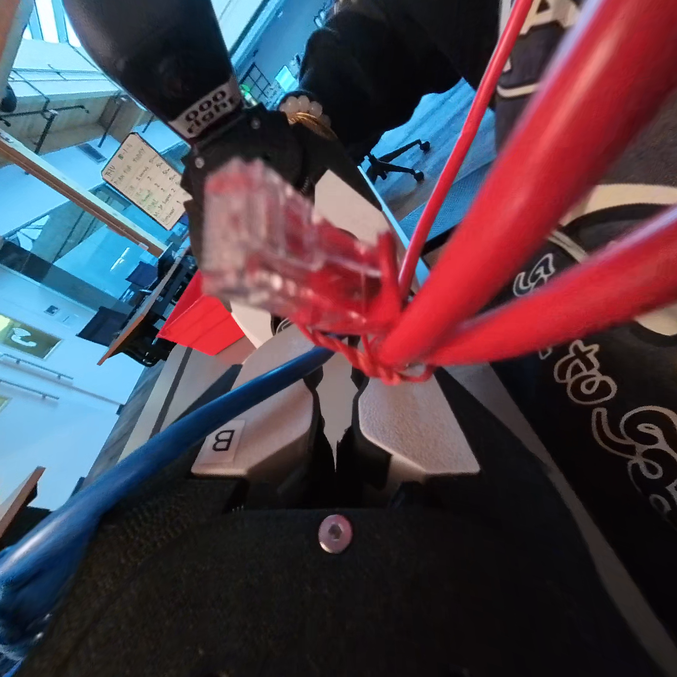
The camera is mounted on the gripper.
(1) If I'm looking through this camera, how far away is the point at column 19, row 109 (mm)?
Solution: Looks like 3975 millimetres.
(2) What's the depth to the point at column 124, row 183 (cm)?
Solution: About 126.0 centimetres from the camera.
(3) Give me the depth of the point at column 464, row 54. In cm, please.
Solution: The camera is 23.1 centimetres from the point at column 464, row 54.
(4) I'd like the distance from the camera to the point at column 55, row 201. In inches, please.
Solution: 184.3 inches from the camera.
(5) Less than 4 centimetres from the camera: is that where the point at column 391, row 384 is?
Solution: no
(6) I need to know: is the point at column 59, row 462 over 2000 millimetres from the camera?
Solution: yes
